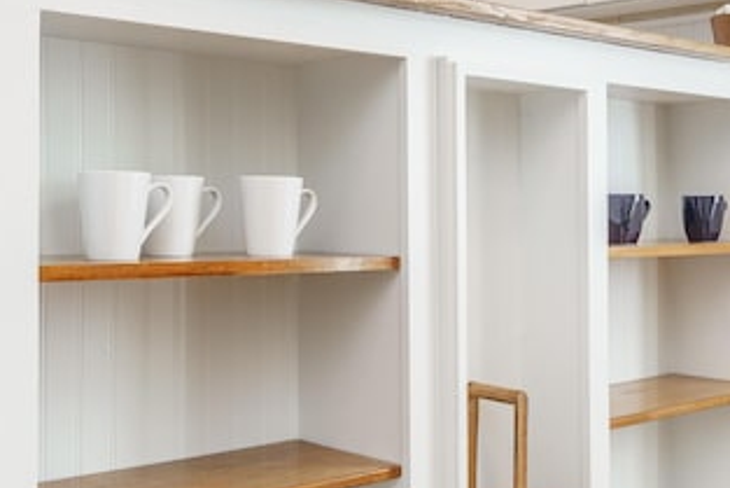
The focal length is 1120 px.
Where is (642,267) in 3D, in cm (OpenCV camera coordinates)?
(62, 5, 245)

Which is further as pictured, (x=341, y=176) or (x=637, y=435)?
(x=637, y=435)

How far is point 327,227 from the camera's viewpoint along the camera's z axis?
1.76 meters

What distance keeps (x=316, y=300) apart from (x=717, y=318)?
3.34ft

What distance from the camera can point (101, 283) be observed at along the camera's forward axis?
1.63m

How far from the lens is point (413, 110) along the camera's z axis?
1624 millimetres

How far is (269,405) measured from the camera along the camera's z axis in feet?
5.91

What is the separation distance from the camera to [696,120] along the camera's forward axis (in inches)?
96.1

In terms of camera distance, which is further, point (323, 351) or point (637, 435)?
point (637, 435)

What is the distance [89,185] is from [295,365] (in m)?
0.53

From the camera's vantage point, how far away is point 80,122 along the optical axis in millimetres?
1590

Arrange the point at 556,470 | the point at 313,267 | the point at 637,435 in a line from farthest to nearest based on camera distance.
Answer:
the point at 637,435
the point at 556,470
the point at 313,267

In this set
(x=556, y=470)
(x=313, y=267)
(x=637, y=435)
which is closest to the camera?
(x=313, y=267)

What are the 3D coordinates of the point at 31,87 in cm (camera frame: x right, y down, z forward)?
(-38, -18, 130)

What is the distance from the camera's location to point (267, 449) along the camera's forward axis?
1768 millimetres

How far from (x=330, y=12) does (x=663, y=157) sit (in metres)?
1.21

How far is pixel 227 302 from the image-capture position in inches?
68.9

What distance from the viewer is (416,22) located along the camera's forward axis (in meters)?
1.64

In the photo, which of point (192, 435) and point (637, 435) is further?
point (637, 435)

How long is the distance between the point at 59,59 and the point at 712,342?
4.93ft

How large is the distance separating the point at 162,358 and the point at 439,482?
450 mm

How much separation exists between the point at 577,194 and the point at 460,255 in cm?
33

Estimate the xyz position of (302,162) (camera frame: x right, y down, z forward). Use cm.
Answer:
(-10, -13, 181)
